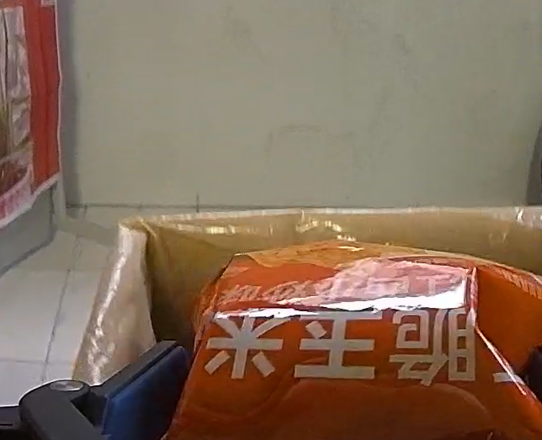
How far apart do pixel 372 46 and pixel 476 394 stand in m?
1.445

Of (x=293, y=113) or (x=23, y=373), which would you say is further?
(x=293, y=113)

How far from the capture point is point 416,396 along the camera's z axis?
0.111 m

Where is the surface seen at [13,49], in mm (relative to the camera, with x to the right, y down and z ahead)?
(-494, -315, 1094)

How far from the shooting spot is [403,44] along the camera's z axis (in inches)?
57.80

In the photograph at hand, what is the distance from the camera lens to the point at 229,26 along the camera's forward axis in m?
1.418

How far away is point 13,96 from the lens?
1131 mm

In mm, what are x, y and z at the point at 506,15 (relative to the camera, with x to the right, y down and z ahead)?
(577, -514, 1437)

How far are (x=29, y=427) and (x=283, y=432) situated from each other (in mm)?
49

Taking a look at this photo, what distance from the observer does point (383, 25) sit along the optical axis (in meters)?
1.442

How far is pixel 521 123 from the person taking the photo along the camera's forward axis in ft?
5.227

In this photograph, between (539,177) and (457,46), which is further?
(539,177)

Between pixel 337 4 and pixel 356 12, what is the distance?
0.163 feet

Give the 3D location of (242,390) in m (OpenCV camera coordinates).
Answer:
(-0.006, 0.033, 0.119)

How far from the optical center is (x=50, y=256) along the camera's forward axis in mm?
1403

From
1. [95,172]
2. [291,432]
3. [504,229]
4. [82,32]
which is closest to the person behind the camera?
[291,432]

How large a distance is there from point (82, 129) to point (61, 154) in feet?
0.318

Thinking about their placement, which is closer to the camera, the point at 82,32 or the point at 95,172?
the point at 82,32

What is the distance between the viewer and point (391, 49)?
1.473 meters

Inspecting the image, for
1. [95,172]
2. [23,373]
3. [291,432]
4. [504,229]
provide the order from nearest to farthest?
[291,432] < [504,229] < [23,373] < [95,172]

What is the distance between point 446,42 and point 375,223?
1.339 meters

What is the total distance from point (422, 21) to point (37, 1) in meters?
0.886

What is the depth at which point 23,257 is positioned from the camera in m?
1.365
